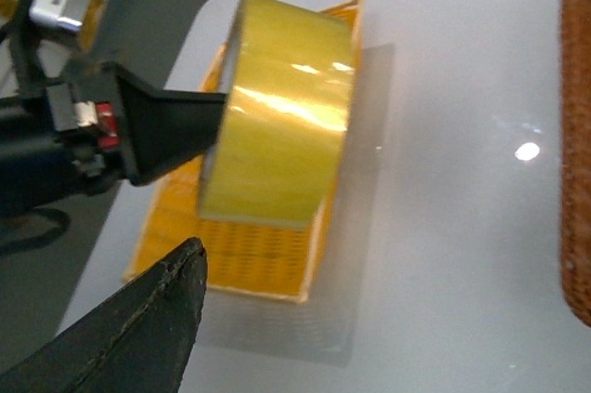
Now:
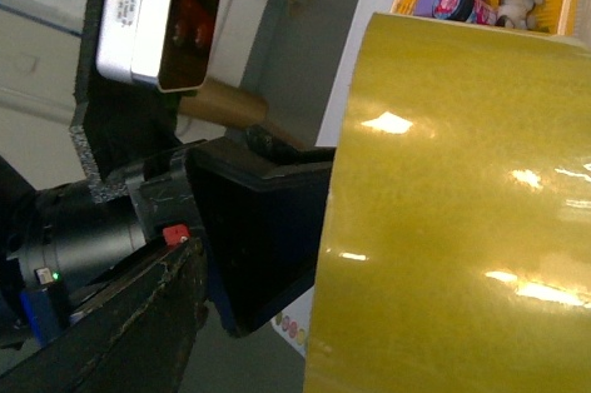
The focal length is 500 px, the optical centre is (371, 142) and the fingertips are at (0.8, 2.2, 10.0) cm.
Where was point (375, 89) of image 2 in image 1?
[255, 25]
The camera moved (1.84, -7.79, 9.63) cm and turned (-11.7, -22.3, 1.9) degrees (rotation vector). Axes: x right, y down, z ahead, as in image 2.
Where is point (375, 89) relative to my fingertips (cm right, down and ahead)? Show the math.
Match in image 1: (255, 25)
Lens distortion: small
Without the rotation = (255, 25) rotated by (11.7, 22.3, -1.9) degrees = (446, -87)
Shift in y = -87 − 89 = -176 px
Pixels from centre = -87 − 142 = -229 px
Depth = (focal length × move down − pixels from centre × move ahead) ÷ shift = (500 × (-7.79) − (-229) × 9.63) ÷ (-176) = (-3895 − (-2205.27)) ÷ (-176) = -1689.73 ÷ (-176) = 9.6 cm
Right of the camera = (x − centre x) × depth ÷ focal length = (375 − 371) × 9.6 ÷ 500 = 0.1 cm
Down from the camera = (y − centre y) × depth ÷ focal length = (89 − 142) × 9.6 ÷ 500 = -1.0 cm
From the fingertips = (right, down, depth) − fingertips = (0.1, -1.0, 9.6) − (0.8, 2.2, 10.0) = (-0.7, -3.2, -0.4) cm
Would closing now pinch that exact spot? no
